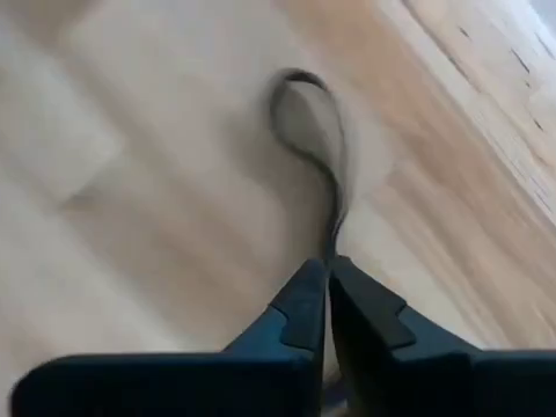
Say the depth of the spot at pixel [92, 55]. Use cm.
That's 15.9 cm.
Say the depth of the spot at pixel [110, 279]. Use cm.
That's 16.5 cm.
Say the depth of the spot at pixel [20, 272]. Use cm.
That's 16.2 cm.
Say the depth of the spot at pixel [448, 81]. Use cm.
That's 16.7 cm.
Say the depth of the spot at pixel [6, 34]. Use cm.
That's 15.7 cm.
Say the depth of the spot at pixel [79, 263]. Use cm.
That's 16.3 cm.
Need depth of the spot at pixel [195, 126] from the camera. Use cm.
I'd estimate 16.3 cm.
